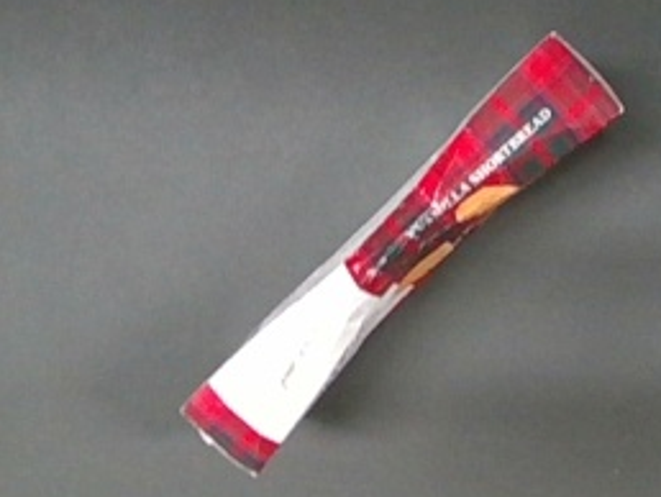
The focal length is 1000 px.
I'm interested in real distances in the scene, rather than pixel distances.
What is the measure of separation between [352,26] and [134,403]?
8.53 inches

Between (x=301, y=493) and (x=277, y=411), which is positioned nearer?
(x=277, y=411)

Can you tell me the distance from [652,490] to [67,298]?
0.31 m

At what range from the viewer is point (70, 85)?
1.616 feet

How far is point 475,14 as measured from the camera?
18.54 inches

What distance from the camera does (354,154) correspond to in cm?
48.5

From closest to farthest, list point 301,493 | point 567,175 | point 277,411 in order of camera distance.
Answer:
point 277,411 → point 567,175 → point 301,493

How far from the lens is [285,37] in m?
0.48

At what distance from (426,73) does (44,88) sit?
18.5 cm

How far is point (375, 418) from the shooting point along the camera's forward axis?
0.50m

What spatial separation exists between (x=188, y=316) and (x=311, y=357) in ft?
0.42

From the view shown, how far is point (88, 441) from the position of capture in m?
0.52

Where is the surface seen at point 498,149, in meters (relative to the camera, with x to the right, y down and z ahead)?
(0.064, -0.037, 0.370)

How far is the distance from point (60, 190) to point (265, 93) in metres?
0.11

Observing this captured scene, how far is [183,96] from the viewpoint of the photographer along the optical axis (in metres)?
0.49

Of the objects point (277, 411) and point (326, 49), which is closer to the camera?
point (277, 411)

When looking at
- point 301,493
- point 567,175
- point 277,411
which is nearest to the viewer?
point 277,411

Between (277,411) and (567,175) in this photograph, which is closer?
(277,411)

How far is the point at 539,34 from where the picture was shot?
0.47 meters

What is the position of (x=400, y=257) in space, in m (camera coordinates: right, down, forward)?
(0.028, 0.003, 0.380)

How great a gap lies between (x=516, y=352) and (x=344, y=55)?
16.8 cm

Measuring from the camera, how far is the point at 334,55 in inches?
18.88

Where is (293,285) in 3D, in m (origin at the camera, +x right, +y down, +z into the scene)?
(-0.017, 0.018, 0.496)
